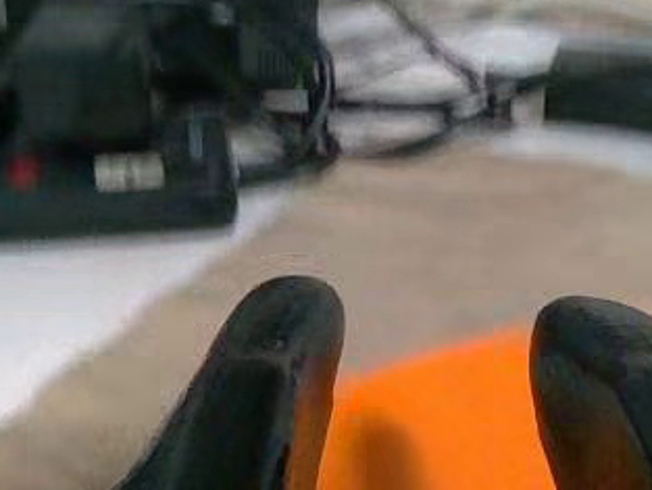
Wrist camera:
camera to the spot at pixel (211, 182) distance pls
Tell me briefly.
Answer:
Estimated at 331 millimetres.
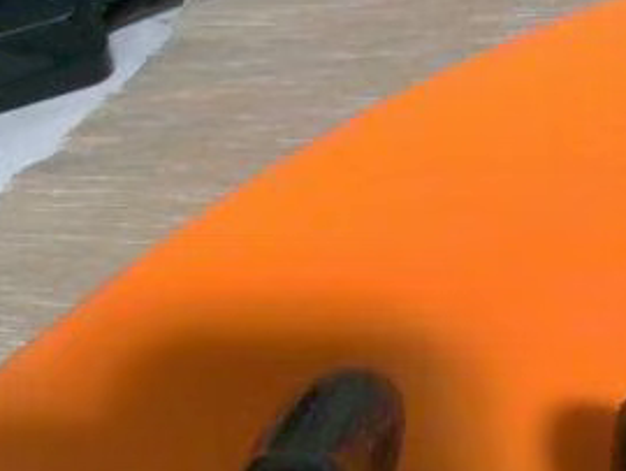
camera to the spot at pixel (522, 381) distance pls
Tell me briefly.
Answer:
Estimated at 117 millimetres.
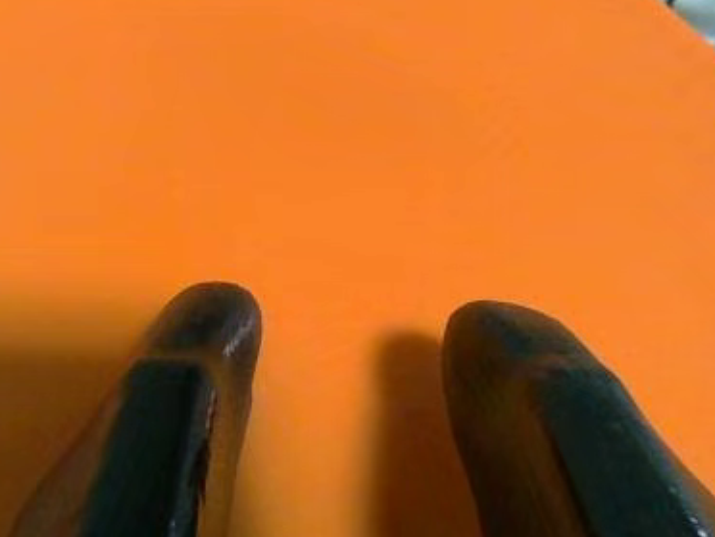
camera to the spot at pixel (627, 514) distance pls
Tell me briefly.
Answer:
Estimated at 63 millimetres.
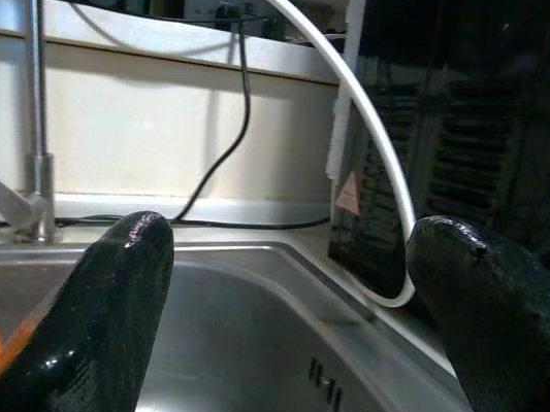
camera to the spot at pixel (268, 243) distance pls
Tell me briefly.
Answer:
Estimated at 503 millimetres.
